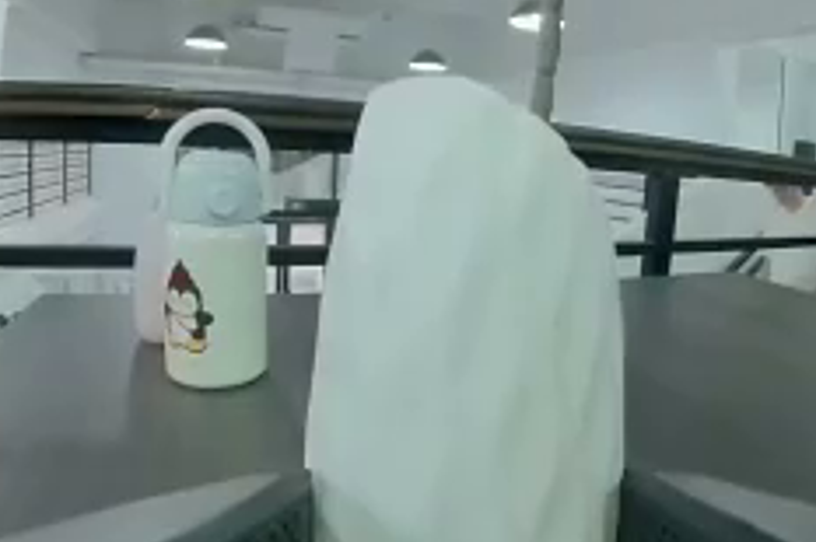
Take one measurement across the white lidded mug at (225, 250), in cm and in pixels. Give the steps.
True span ≈ 7.8 cm
Edge pixels: (162, 249), (264, 251)
Span in the image = √((264 - 162)² + (251 - 249)²) = 102 px
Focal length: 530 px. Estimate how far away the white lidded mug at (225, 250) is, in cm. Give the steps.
Distance = focal length × true span / span in the image = 530 × 7.8 / 102 = 40.5 cm
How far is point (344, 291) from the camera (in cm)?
9.1
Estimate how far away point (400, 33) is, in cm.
632.4
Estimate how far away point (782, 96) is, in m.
5.323
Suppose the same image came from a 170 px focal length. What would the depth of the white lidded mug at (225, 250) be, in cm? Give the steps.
Distance = focal length × true span / span in the image = 170 × 7.8 / 102 = 13.0 cm
